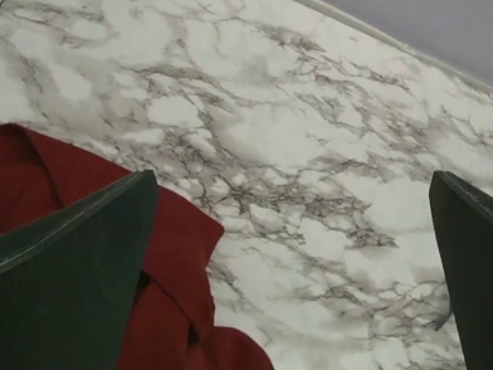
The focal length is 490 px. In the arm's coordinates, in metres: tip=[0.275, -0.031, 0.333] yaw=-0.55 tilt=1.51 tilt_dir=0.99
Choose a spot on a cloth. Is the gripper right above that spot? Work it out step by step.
Cloth: at (181, 368)
Where the gripper would land: (141, 328)
Error right in the image ≈ 0.030 m
Error up in the image ≈ -0.019 m
Image right, in the arm's axes = (cos(yaw), sin(yaw)) = (cos(-0.55), sin(-0.55)) = (0.853, -0.523)
Image up, in the arm's axes = (-sin(yaw), cos(yaw)) = (0.523, 0.853)
Move = error right × image right + error up × image up = 0.030 × (0.853, -0.523) + (-0.019) × (0.523, 0.853) = (0.016, -0.032) m
Goal = tip + move = (0.275, -0.031) + (0.016, -0.032) = (0.291, -0.063) m
Length of the move = √(0.016² + (-0.032)²) = 0.036 m
Lined up (within 0.02 m)? 0.036 ≥ 0.02, so no
